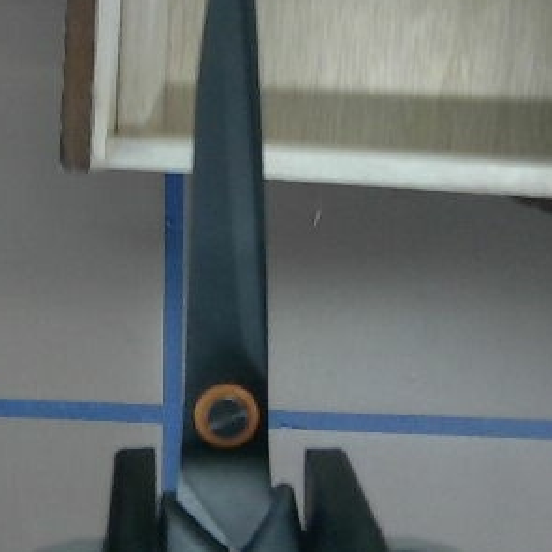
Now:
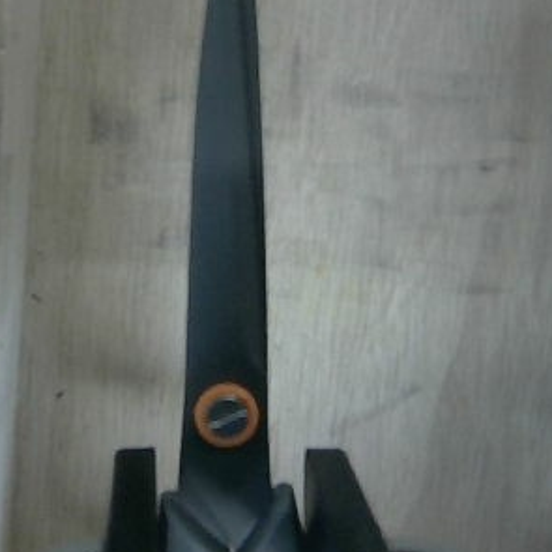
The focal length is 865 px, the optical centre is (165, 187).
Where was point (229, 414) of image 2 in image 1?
moved
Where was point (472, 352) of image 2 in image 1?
out of view
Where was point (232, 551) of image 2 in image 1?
moved
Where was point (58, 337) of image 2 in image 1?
out of view
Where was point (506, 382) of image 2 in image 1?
out of view
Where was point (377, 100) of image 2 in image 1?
out of view
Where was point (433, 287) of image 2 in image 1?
out of view
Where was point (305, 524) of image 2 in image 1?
on the gripper
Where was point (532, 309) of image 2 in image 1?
out of view
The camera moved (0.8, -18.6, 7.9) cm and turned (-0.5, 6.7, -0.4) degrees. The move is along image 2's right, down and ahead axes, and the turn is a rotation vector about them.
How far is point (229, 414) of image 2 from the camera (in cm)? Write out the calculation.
Same point in image 1: it moved, so can't triangulate
Depth ≈ 14.6 cm
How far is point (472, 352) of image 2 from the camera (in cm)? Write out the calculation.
Same point in image 1: out of view, so can't triangulate
Depth ≈ 22.4 cm
